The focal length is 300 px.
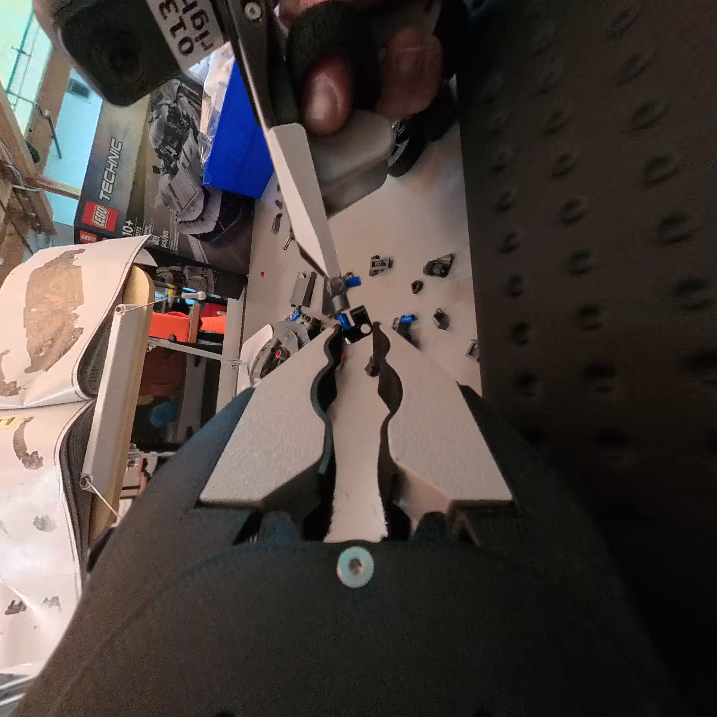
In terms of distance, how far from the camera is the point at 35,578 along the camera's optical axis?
303 millimetres

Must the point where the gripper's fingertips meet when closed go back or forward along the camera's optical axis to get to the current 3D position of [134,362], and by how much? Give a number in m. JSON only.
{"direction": "forward", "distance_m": 0.209}

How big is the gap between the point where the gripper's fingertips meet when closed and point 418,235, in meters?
0.103

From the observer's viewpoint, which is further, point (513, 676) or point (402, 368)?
point (402, 368)

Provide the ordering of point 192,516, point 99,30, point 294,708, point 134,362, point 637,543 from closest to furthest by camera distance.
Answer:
point 294,708
point 192,516
point 637,543
point 99,30
point 134,362

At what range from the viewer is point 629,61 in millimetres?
106

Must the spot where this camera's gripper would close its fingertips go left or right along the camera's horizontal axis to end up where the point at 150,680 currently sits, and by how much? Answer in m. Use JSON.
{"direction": "left", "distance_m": 0.027}

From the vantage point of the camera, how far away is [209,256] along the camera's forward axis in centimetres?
56.4

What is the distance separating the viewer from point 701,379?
0.082 m

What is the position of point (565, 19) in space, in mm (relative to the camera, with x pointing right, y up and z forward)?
(87, 142, 126)

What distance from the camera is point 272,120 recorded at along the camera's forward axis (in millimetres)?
123

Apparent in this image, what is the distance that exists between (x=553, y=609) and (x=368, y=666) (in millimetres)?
28

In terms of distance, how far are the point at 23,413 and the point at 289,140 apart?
0.432 m

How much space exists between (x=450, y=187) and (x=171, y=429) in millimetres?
1404

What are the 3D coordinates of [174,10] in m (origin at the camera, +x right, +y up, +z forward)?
(-0.093, 0.176, 0.152)

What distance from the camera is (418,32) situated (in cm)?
14.3

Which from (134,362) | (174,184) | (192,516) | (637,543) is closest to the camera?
(192,516)

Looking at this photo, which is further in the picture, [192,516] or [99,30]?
[99,30]

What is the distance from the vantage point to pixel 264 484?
6.6cm

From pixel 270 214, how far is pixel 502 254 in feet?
1.627

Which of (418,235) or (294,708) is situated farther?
(418,235)

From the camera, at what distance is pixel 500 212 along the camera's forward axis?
0.460 ft

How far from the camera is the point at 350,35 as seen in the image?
0.118m

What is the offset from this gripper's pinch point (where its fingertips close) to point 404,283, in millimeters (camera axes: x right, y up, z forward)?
(33, 38, 66)

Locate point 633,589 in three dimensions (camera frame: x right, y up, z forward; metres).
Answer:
(0.080, -0.067, 0.087)

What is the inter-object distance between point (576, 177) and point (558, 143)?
2.0 centimetres

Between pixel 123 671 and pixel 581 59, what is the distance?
0.705 feet
